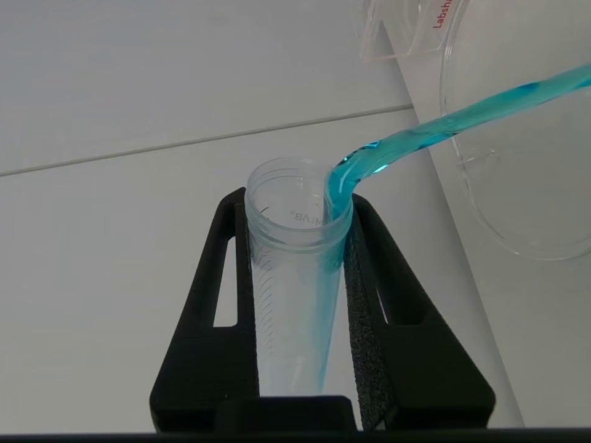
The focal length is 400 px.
the spot at pixel 500,370 depth estimate - 0.35 meters
the spot at pixel 191,262/the spot at pixel 524,195 farther from lens - the spot at pixel 191,262
closer one (the spot at pixel 297,40, the spot at pixel 82,371) - the spot at pixel 82,371
estimated 3D distance, the spot at pixel 82,371 to the spot at pixel 297,40 - 0.42 meters
d(the spot at pixel 500,370, the spot at pixel 524,195) - 0.15 meters
camera range to the spot at pixel 452,287 - 0.37 meters
camera range to the spot at pixel 525,48 - 0.26 meters
